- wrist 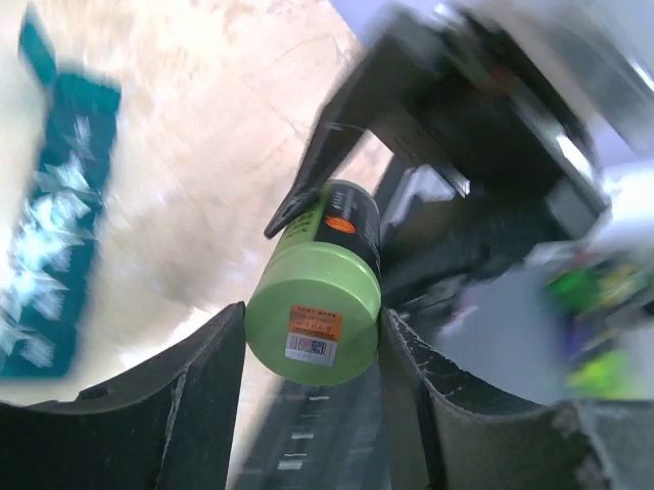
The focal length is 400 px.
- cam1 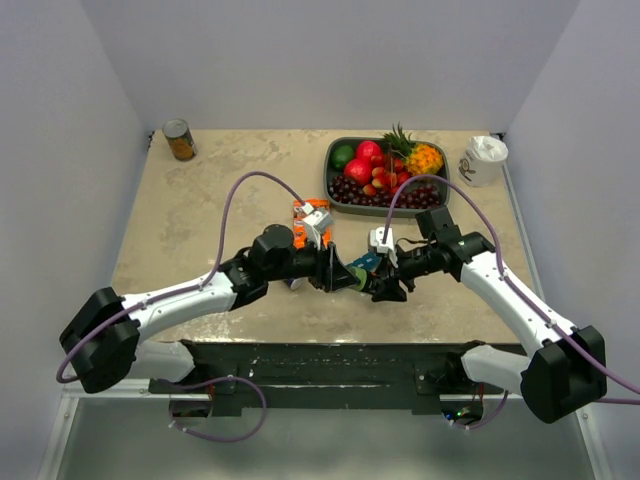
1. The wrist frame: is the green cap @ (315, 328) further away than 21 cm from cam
no
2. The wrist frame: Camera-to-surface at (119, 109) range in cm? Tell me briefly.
Somewhere near 30.1 cm.
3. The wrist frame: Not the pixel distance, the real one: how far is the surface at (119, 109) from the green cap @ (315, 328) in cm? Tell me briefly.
Around 26.1 cm, point to point.
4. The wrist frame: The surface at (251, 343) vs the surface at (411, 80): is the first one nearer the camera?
no
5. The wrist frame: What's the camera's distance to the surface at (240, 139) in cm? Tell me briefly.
Approximately 37.0 cm.
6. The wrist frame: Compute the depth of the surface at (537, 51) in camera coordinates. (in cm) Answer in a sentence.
That's 11.7 cm.
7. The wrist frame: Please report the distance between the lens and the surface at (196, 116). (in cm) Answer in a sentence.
The surface at (196, 116) sits about 34.5 cm away.
